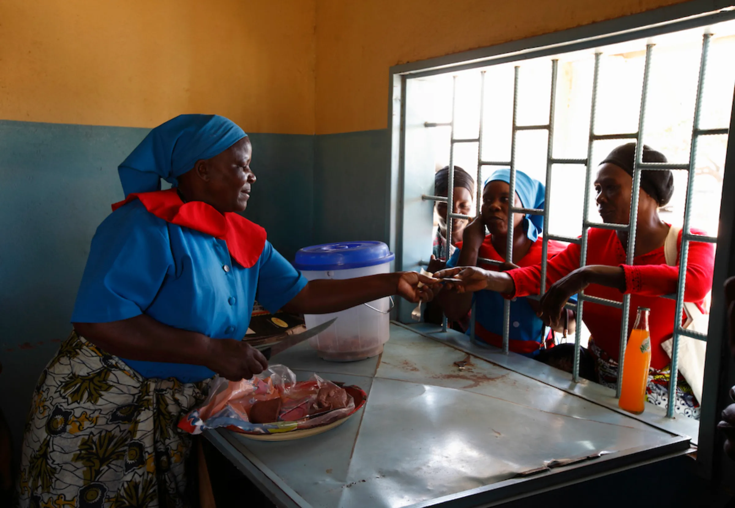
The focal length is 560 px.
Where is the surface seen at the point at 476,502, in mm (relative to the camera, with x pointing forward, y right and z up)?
(1335, 259, -588)

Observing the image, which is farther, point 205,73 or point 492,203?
point 205,73

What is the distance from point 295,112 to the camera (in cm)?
331

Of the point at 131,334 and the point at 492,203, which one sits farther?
the point at 492,203

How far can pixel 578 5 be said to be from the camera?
1.80 m

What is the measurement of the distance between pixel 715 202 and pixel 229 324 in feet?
7.30

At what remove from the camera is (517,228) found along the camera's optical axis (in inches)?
99.7

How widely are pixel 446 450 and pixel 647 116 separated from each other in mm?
1207

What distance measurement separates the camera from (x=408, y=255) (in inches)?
112

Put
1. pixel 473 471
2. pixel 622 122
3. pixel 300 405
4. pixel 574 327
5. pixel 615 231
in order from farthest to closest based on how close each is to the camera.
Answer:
1. pixel 622 122
2. pixel 574 327
3. pixel 615 231
4. pixel 300 405
5. pixel 473 471

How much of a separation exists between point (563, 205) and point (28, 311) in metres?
3.30

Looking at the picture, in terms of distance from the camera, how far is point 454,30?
2.30 m

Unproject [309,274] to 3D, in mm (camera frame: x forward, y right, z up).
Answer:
(2363, -242, -88)

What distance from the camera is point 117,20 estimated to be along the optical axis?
266 cm

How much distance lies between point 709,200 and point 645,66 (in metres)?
1.38

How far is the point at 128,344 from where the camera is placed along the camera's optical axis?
1546 mm

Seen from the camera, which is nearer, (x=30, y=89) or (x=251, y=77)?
(x=30, y=89)

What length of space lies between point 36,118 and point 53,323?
3.08 feet

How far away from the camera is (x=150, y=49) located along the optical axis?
2.78m

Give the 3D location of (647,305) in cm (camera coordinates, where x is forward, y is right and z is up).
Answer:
(199, 99, -18)

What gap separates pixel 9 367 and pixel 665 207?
2978 millimetres

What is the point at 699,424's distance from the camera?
5.10 feet

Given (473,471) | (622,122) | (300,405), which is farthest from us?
(622,122)
